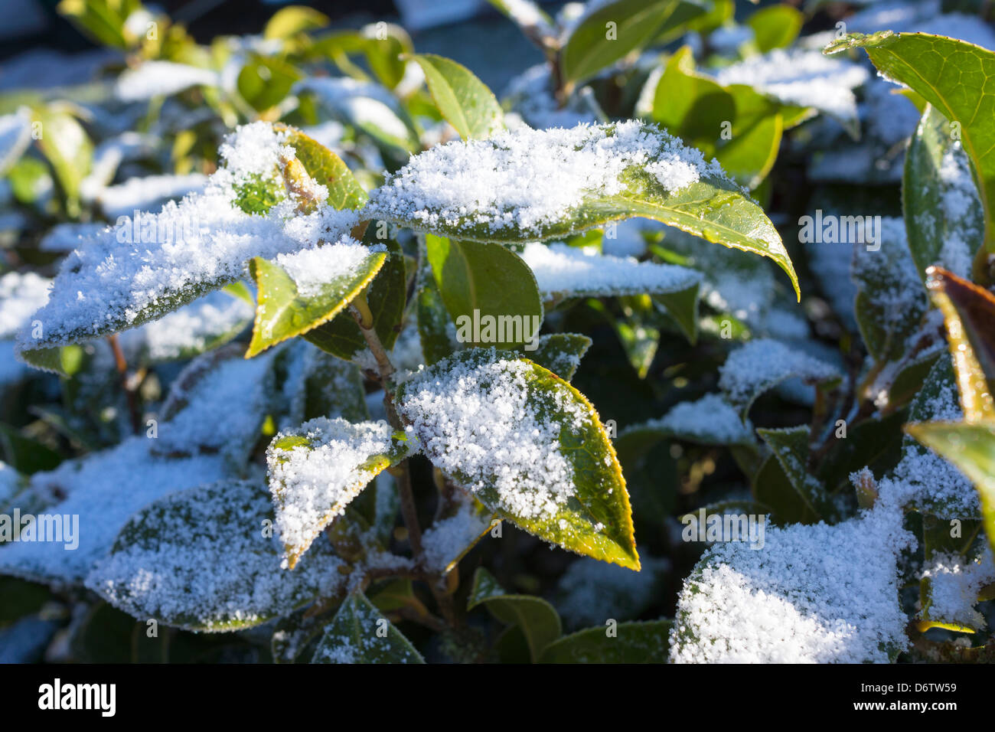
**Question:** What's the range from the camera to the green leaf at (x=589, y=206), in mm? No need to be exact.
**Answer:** 184

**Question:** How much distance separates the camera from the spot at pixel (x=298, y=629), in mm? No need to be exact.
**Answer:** 254

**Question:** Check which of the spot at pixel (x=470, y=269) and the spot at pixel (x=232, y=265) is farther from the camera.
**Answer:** spot at pixel (x=470, y=269)

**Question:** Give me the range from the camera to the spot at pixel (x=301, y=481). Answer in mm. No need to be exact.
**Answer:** 198

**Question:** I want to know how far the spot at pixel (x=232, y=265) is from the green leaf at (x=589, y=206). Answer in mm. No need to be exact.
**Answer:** 69

